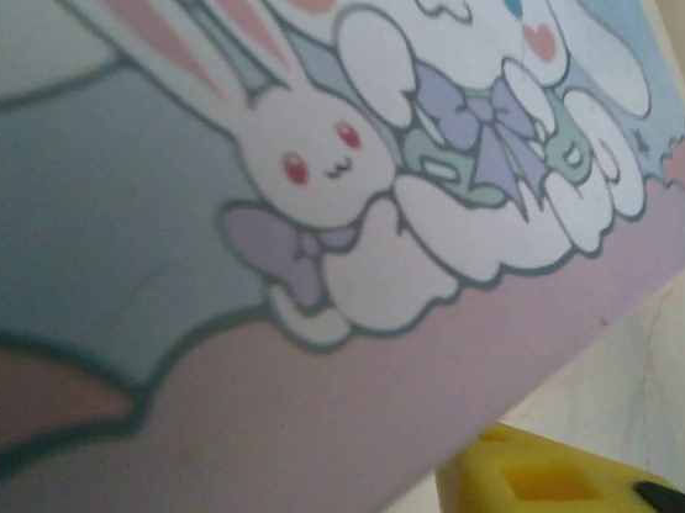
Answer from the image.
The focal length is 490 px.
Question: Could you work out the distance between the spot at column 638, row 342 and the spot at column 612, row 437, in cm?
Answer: 6.1 cm

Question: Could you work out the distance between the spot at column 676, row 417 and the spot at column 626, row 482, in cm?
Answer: 21.7 cm

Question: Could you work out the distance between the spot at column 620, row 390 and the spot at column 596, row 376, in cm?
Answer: 2.0 cm

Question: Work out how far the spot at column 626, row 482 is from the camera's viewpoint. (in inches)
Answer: 2.5 in

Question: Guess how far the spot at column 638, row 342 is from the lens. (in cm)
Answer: 23.1 cm

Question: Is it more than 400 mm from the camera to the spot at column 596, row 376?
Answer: no

